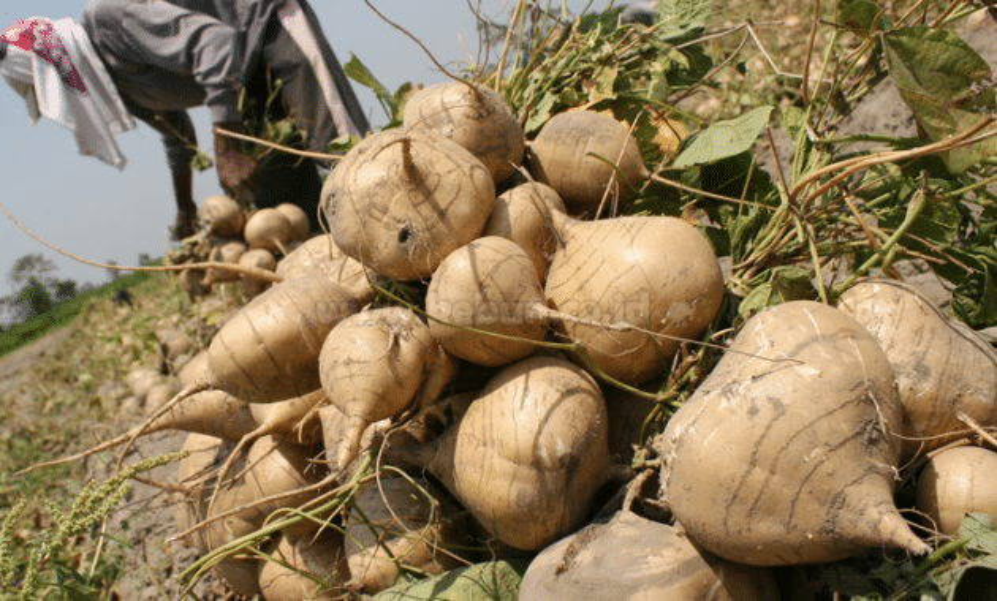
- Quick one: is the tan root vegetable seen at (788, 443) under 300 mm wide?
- Yes.
